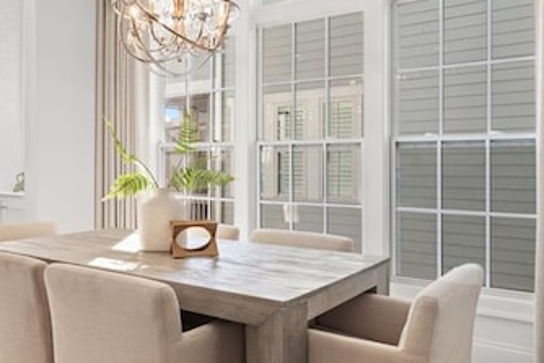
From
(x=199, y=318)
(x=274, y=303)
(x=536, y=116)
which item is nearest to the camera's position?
(x=274, y=303)

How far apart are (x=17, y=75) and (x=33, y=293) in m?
4.29

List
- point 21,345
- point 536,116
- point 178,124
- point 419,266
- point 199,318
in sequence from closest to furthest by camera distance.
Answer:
point 21,345, point 199,318, point 536,116, point 419,266, point 178,124

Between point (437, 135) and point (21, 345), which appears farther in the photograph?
point (437, 135)

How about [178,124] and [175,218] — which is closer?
[175,218]

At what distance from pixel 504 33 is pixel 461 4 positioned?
30 centimetres

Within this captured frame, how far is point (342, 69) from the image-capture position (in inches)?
147

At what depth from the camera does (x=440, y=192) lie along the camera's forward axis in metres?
3.43

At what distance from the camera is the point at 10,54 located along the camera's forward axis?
556 centimetres

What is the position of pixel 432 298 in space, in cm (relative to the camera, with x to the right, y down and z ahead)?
(44, 33, 159)

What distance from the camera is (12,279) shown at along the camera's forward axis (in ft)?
6.72

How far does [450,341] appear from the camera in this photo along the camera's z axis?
1759 millimetres

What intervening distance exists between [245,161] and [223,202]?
0.47 meters

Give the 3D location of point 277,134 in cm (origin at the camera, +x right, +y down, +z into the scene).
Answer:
(3, -34, 402)

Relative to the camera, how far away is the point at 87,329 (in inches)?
71.2

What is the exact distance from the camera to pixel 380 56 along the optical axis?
11.3 feet

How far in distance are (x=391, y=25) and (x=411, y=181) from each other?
0.98m

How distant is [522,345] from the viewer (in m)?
3.09

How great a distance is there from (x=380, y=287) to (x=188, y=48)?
138cm

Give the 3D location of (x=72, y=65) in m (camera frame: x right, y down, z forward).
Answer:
(-1.66, -0.96, 4.51)

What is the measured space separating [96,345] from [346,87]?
2.48 meters

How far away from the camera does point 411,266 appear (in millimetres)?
3570

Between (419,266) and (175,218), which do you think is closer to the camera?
(175,218)
